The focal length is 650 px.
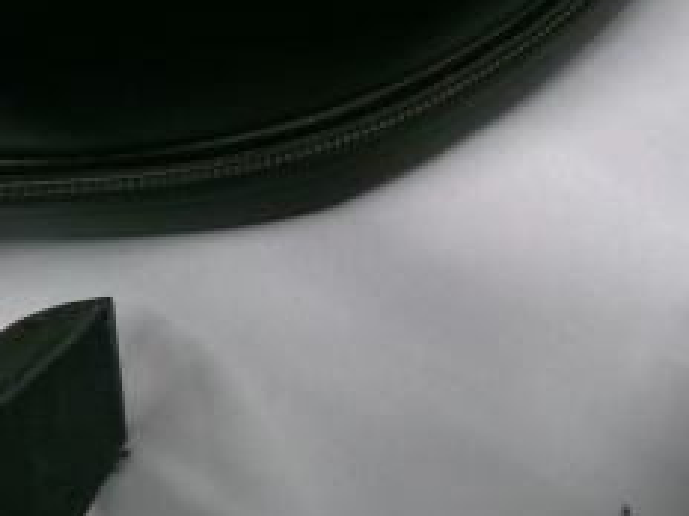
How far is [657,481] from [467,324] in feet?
0.128

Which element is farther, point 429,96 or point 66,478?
point 429,96

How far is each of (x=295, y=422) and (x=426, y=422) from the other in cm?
2.2

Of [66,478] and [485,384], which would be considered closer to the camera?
[66,478]

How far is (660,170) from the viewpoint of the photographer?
0.124m

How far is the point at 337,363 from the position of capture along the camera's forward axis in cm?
11.0

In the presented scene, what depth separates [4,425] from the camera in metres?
0.063

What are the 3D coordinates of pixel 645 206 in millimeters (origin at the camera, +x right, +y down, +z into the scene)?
(57, -10, 120)

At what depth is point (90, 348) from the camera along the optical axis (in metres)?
0.080

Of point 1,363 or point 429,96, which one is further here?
point 429,96

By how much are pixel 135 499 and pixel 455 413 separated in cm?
5.1

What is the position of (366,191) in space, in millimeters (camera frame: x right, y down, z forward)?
(4, -13, 123)

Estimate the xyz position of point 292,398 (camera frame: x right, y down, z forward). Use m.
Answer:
(-0.009, 0.024, 0.108)

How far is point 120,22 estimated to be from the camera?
86 mm

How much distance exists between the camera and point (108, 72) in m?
0.090

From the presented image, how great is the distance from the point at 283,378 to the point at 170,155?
0.135ft

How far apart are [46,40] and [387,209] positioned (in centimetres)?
6.3

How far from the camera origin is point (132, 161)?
0.338 feet

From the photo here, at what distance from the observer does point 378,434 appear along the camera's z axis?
4.13 inches

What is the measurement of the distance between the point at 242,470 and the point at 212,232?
44 millimetres

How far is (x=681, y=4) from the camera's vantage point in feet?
0.465
